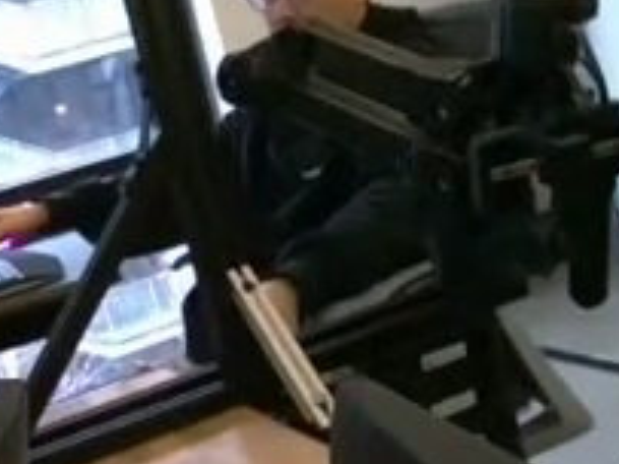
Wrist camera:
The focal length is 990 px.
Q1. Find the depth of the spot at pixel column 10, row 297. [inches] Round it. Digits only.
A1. 47

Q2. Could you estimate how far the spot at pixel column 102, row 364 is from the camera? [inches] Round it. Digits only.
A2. 35

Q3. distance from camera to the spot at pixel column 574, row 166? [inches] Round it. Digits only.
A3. 35

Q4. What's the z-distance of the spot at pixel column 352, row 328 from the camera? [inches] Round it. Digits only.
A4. 37

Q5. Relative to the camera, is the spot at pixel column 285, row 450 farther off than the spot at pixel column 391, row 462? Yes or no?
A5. Yes

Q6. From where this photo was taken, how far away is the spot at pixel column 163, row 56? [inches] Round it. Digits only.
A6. 31

